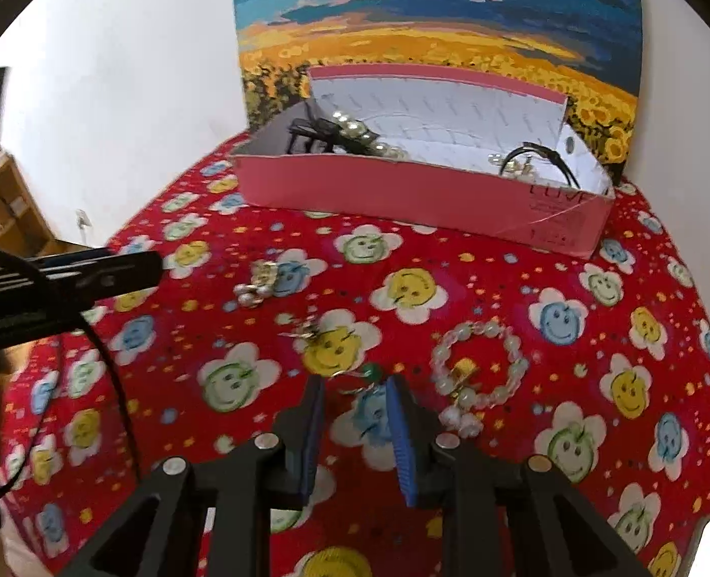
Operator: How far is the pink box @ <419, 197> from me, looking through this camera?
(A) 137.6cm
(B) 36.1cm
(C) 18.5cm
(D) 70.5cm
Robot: C
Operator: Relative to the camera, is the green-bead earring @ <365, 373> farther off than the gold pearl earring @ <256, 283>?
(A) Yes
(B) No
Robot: B
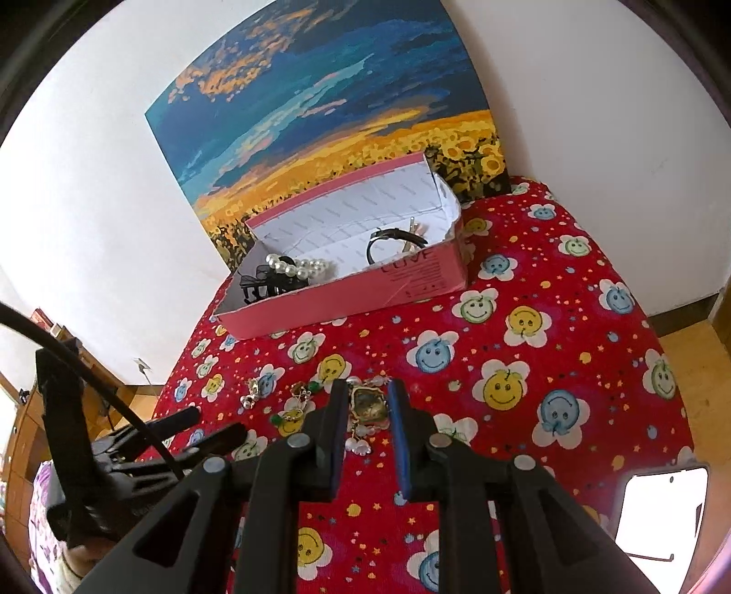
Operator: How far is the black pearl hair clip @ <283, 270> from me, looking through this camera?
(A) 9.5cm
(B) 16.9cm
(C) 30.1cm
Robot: C
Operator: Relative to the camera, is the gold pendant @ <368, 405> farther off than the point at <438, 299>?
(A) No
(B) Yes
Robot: A
